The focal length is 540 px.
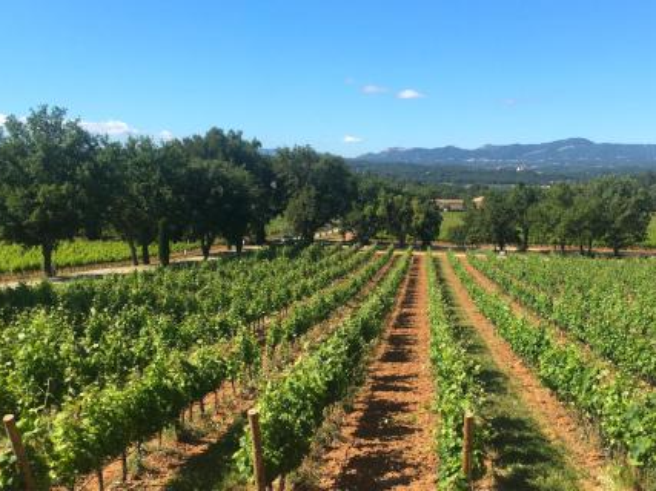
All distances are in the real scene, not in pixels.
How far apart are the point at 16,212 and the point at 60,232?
2896mm

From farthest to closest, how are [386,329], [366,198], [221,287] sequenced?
1. [366,198]
2. [221,287]
3. [386,329]

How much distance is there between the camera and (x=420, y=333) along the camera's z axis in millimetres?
21134

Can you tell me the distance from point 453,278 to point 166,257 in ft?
76.7

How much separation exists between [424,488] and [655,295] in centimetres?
2262

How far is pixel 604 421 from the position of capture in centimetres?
866

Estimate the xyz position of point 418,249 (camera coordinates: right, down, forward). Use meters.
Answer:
(12.12, 0.52, 71.24)

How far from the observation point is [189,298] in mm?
25565

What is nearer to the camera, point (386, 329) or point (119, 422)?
point (119, 422)

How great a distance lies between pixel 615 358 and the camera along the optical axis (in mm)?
14157

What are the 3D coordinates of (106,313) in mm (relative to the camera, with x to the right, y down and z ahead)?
(-7486, 2344, 19633)

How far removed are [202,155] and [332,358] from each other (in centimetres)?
6334

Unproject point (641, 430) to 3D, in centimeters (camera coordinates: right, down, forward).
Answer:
(487, 289, 794)

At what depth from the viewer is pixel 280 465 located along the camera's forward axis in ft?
26.4

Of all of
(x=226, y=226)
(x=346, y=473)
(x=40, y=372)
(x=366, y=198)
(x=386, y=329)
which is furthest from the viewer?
(x=366, y=198)

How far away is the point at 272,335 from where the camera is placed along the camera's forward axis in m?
17.0

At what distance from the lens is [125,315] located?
19.1m

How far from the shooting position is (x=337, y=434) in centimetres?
1109

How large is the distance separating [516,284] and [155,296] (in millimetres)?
20374

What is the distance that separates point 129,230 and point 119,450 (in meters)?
41.4

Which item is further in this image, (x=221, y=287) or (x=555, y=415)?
(x=221, y=287)

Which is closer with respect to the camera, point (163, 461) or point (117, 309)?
point (163, 461)

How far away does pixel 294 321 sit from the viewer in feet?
58.6
